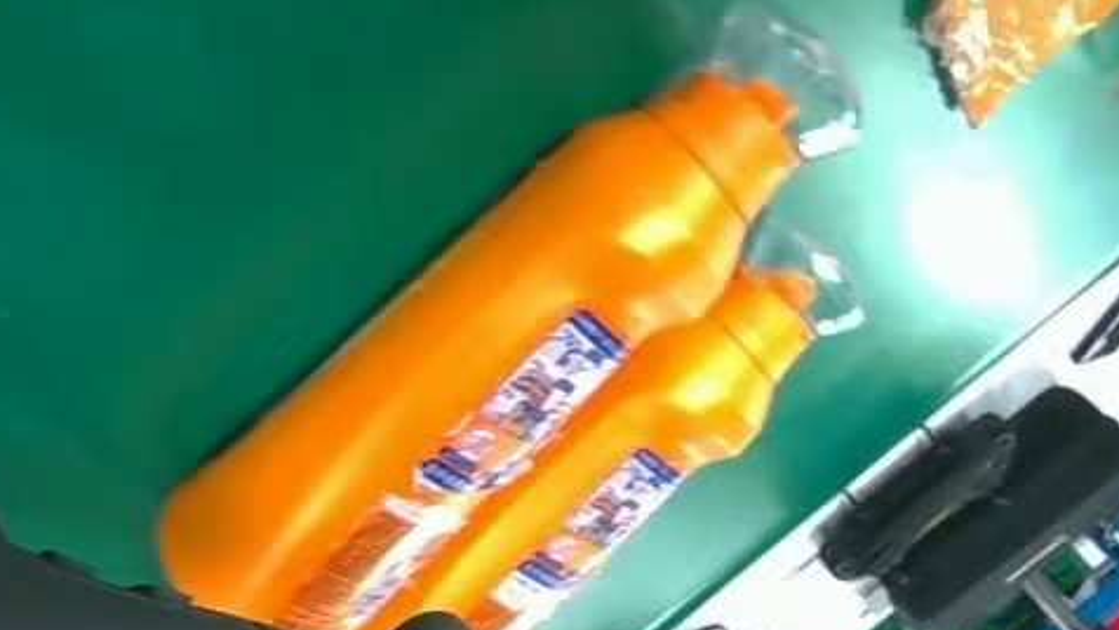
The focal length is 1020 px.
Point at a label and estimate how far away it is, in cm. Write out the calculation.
Location: (553, 381)
Endpoints: (447, 492), (610, 329)
Apparent size = √((610 − 447)² + (492 − 329)²) = 231 px
Physical size ≈ 8.1 cm
Distance from the camera = focal length × physical size ÷ apparent size = 1020 × 8.1 ÷ 231 = 35.8 cm
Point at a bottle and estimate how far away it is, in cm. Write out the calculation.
Location: (311, 513)
Endpoints: (446, 256), (579, 405)
Apparent size = √((579 − 446)² + (405 − 256)²) = 200 px
Physical size ≈ 7.0 cm
Distance from the camera = focal length × physical size ÷ apparent size = 1020 × 7.0 ÷ 200 = 35.7 cm
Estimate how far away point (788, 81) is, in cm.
36.0
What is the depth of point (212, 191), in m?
0.303
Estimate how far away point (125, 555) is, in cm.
40.2
